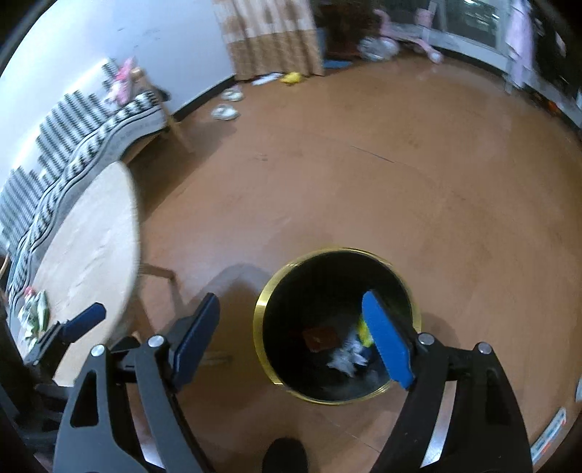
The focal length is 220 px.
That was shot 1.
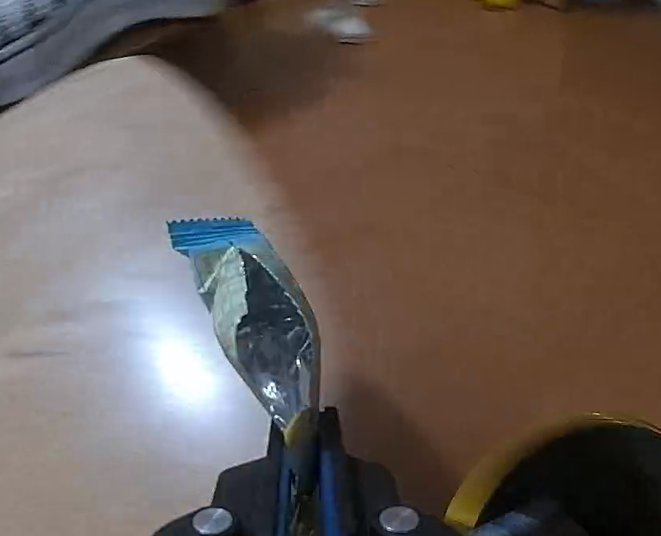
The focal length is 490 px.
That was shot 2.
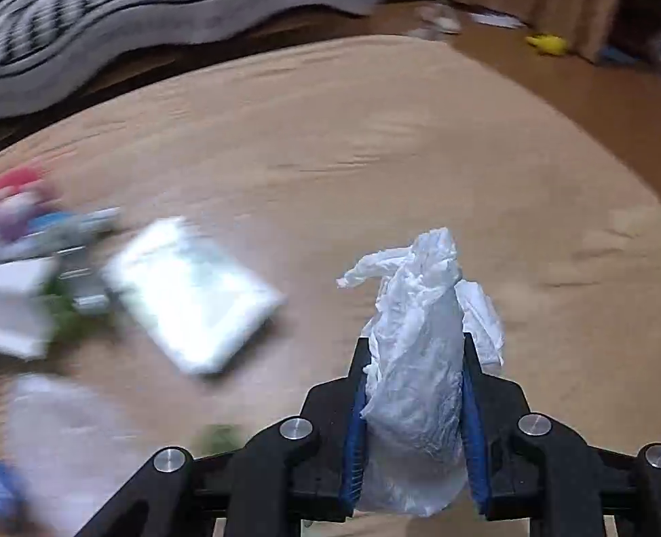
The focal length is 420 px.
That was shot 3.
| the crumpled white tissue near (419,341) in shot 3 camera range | 10 cm. |
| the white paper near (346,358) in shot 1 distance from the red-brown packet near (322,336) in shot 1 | 8 cm. |
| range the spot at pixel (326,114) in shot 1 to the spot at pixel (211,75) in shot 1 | 135 cm. |
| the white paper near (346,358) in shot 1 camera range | 44 cm. |
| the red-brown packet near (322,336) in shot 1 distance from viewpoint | 47 cm. |
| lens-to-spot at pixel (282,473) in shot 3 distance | 7 cm. |
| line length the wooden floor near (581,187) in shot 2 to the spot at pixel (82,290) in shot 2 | 89 cm. |
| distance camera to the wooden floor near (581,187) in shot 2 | 86 cm. |
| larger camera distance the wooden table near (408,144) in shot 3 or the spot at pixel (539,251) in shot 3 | The wooden table near (408,144) in shot 3. |
